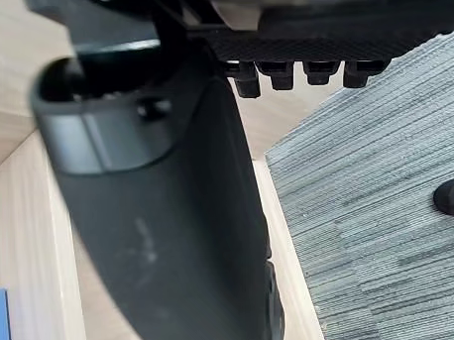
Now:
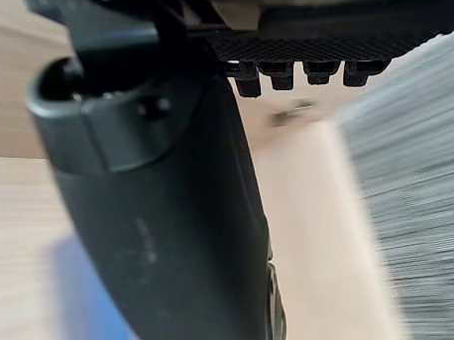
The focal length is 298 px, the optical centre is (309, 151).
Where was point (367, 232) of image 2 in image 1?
[300, 269]
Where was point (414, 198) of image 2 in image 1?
[341, 230]
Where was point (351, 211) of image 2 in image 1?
[282, 249]
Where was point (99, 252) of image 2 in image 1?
on the gripper
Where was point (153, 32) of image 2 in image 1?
on the gripper
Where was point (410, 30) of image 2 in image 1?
on the gripper
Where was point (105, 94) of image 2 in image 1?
on the gripper
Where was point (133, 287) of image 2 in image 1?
on the gripper
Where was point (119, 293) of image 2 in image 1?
on the gripper
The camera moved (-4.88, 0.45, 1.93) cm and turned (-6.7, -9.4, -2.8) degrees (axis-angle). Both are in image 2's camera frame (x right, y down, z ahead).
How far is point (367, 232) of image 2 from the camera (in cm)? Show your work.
Same point in image 1: (300, 269)
Lens distortion: small
Corrected for the turn = (300, 269) rotated by (6.7, 9.4, 2.8) degrees = (344, 232)
Shift in x = 344 - 367 = -23 px
Pixels from centre = 344 - 309 = 35 px
Depth = (focal length * move right - pixels from centre * move ahead) / shift = (298 * (-4.88) - 35 * 1.93) / (-23) = (-1454.24 - 67.55) / (-23) = -1521.79 / (-23) = 66.2 cm
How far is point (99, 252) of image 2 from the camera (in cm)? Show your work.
Same point in image 1: it moves with the camera, so can't triangulate
Estimated depth ~ 6.1 cm
